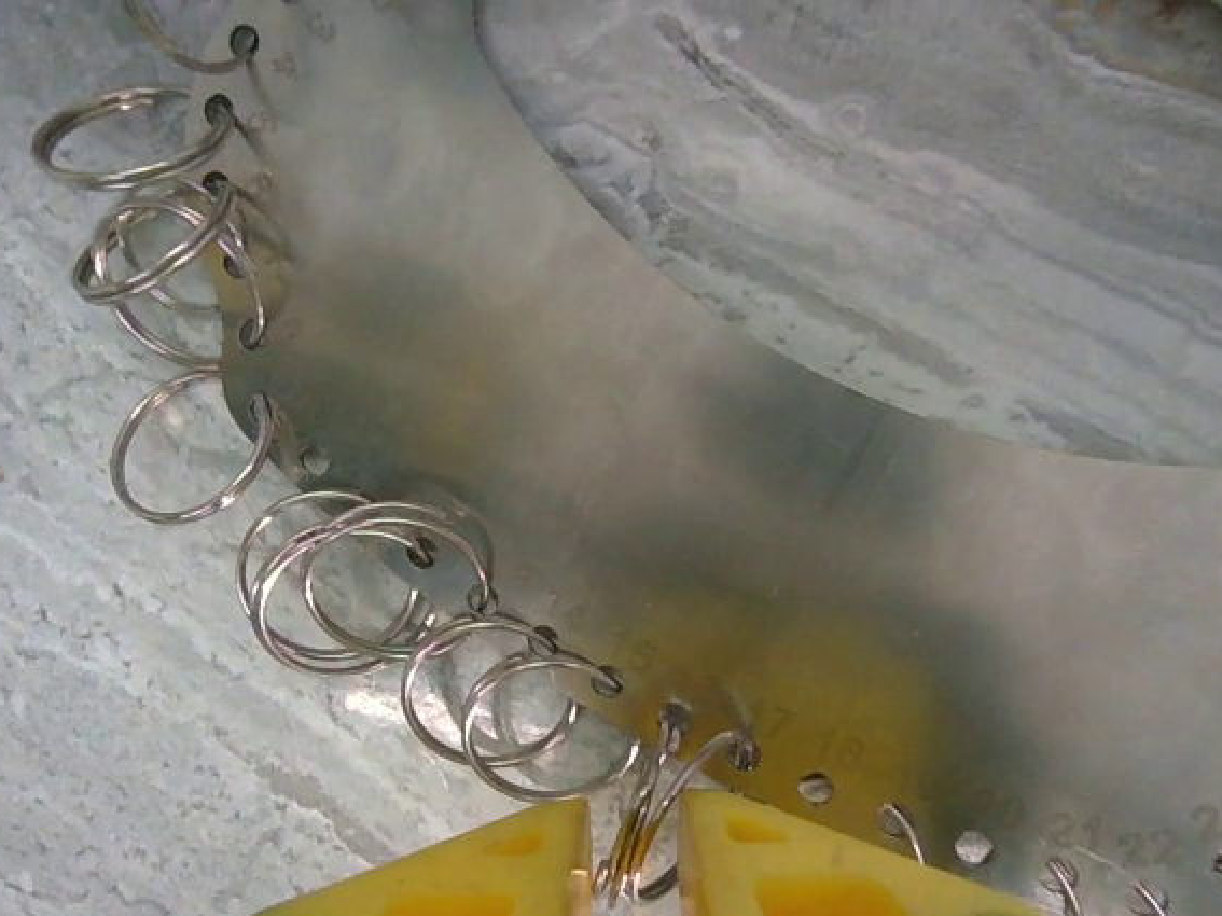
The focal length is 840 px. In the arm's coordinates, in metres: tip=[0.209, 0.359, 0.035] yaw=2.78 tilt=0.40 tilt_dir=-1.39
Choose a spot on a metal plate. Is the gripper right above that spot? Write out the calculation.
Metal plate: at (1048, 651)
Going straight down, the gripper lands at: (665, 771)
Offset right in the picture ≈ 0.047 m
Offset up in the picture ≈ 0.018 m
Picture right, in the arm's axes = (cos(yaw), sin(yaw)) = (cos(2.78), sin(2.78)) = (-0.935, 0.354)
Picture up, in the arm's axes = (-sin(yaw), cos(yaw)) = (-0.354, -0.935)
Move = offset right × picture right + offset up × picture up = 0.047 × (-0.935, 0.354) + 0.018 × (-0.354, -0.935) = (-0.050, 0.000) m
Target = tip + move = (0.209, 0.359) + (-0.050, 0.000) = (0.159, 0.359) m
Length of the move = √((-0.050)² + 0.000²) = 0.050 m
Lined up (within 0.02 m)? 0.050 ≥ 0.02, so no
